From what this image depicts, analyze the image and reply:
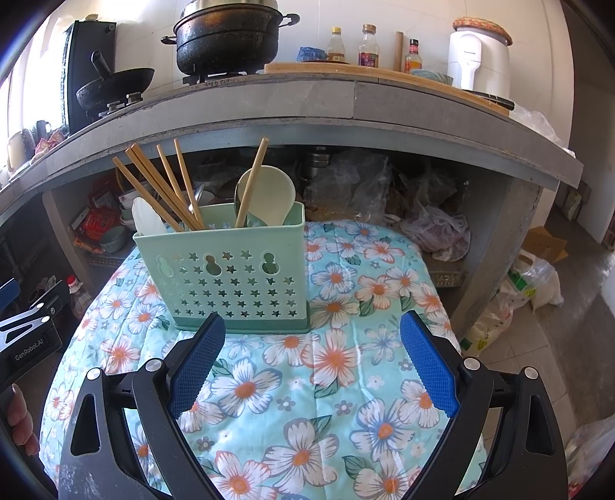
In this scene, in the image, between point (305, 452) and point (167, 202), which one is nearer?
point (305, 452)

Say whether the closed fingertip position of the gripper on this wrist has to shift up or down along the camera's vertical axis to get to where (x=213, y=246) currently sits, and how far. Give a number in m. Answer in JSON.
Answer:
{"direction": "up", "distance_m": 0.042}

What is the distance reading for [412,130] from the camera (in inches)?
11.10

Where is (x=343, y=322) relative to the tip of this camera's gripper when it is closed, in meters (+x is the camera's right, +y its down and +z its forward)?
(0.034, 0.046, 0.140)

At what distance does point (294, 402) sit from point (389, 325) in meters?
0.147

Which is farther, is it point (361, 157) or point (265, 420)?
point (361, 157)

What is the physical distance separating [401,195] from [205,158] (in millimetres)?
705

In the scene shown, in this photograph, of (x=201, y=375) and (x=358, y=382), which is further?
(x=358, y=382)

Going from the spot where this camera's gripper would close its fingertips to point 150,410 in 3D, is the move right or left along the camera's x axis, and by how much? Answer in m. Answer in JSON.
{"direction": "left", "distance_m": 0.046}

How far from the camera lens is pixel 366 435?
0.555 ft

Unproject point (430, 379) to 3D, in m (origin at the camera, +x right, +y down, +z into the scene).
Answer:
(0.043, 0.047, 0.071)

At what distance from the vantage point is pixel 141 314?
265 mm

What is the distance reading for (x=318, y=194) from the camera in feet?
1.836

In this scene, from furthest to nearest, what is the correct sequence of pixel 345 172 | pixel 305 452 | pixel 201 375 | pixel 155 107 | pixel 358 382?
pixel 345 172
pixel 155 107
pixel 358 382
pixel 305 452
pixel 201 375

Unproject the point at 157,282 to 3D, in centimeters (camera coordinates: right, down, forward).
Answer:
(-17.5, 3.3, 22.1)

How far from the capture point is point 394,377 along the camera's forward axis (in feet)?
0.726

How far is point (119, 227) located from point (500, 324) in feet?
4.522

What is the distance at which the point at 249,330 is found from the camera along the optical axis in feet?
0.844

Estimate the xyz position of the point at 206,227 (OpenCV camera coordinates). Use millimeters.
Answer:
(-116, -27, 235)

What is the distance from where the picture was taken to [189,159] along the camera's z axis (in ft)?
2.588

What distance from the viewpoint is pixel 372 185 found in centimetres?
54.8

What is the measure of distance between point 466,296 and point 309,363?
54.7 centimetres

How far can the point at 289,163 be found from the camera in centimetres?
78.0

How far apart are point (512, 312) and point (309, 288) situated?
2.588ft

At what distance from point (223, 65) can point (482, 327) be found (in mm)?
1077

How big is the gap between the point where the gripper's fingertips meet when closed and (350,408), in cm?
13.4

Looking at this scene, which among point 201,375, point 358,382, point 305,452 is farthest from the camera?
point 358,382
